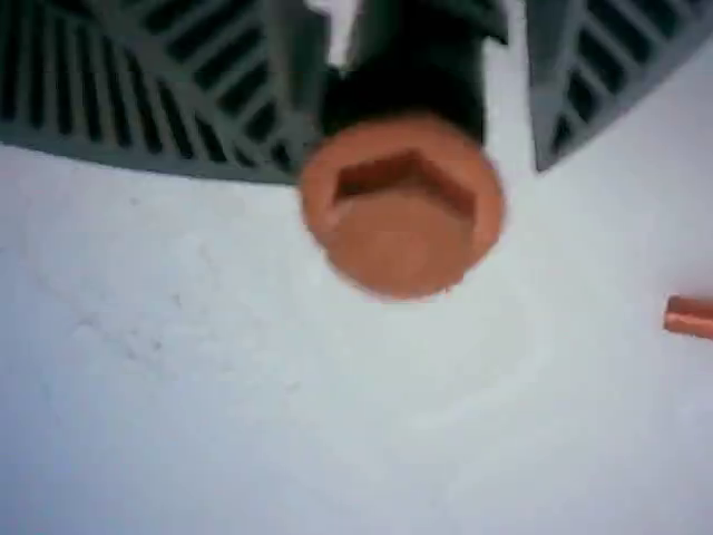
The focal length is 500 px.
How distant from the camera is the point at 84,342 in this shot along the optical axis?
0.223 meters

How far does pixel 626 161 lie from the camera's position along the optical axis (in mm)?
279

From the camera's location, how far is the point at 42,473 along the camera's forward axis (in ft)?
0.649

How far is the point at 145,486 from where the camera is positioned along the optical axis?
0.203m

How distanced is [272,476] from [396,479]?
54mm

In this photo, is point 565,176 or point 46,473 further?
point 565,176

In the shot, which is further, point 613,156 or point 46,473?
point 613,156

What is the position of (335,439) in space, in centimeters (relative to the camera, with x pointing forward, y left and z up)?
(22.4, 0.9, -7.7)

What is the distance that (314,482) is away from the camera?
215 millimetres

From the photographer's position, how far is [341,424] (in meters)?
0.227

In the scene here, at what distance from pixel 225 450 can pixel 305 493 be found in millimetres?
38

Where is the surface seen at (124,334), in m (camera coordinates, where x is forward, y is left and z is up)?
(0.227, 0.104, -0.030)

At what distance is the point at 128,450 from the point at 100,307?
66 mm

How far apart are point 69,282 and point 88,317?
0.066 ft

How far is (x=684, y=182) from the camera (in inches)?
10.94

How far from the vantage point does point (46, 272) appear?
0.234m
